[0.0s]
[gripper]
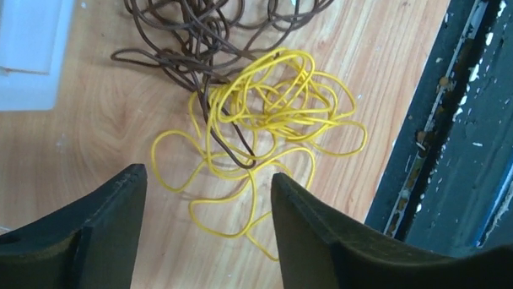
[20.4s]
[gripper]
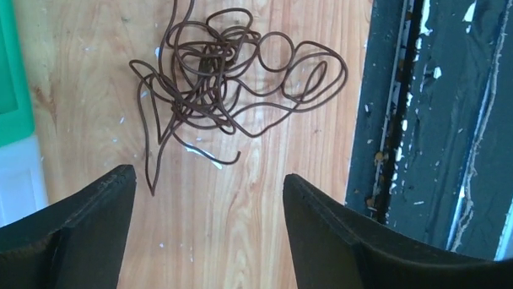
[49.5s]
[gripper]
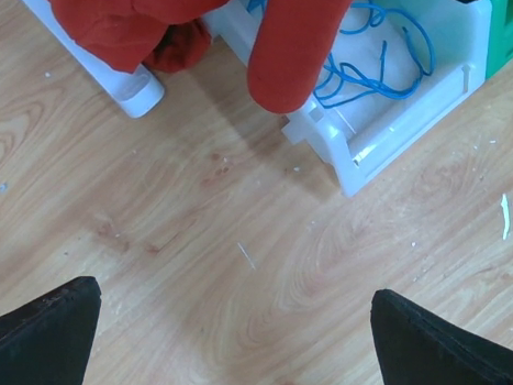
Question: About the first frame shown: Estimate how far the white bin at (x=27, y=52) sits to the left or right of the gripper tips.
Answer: Left: 6.9 cm

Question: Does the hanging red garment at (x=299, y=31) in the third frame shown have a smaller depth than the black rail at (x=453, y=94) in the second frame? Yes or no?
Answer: Yes

